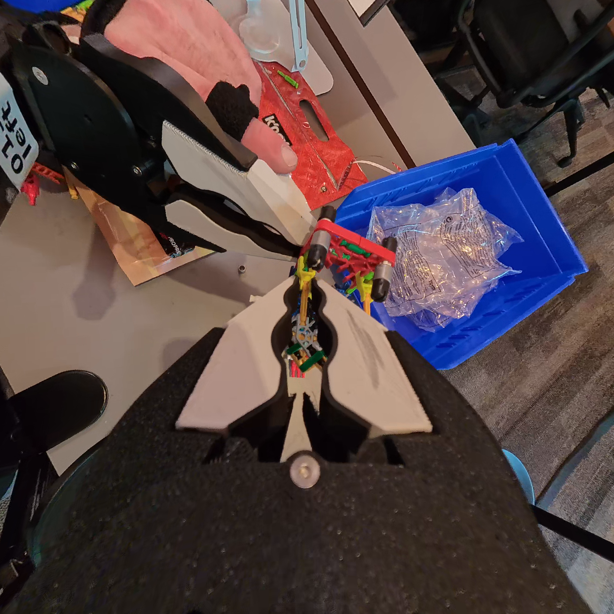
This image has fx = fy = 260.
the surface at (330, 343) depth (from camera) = 3.9 inches
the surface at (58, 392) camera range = 9.8 inches
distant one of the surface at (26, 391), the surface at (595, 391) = the surface at (595, 391)
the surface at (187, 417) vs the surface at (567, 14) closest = the surface at (187, 417)
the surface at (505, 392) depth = 50.7 inches
